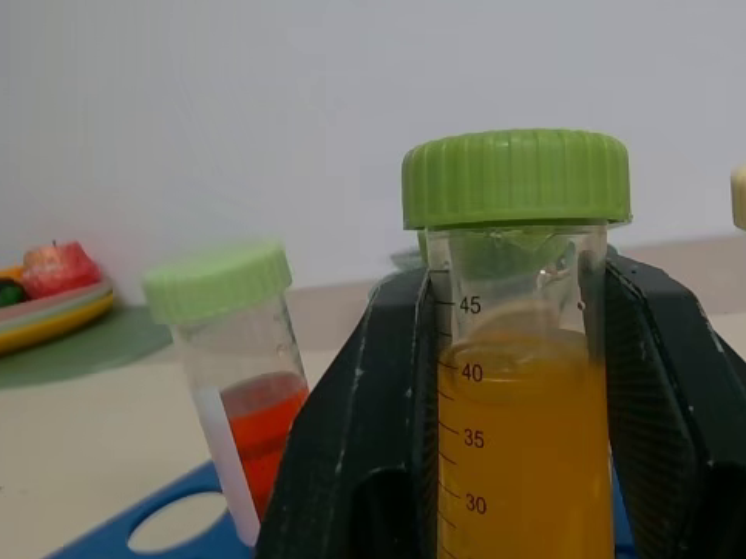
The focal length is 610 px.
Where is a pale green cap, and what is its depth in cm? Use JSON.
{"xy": [227, 280], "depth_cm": 14.9}
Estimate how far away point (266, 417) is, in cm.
15.9
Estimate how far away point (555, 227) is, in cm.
8.3
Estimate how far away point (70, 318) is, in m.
0.614
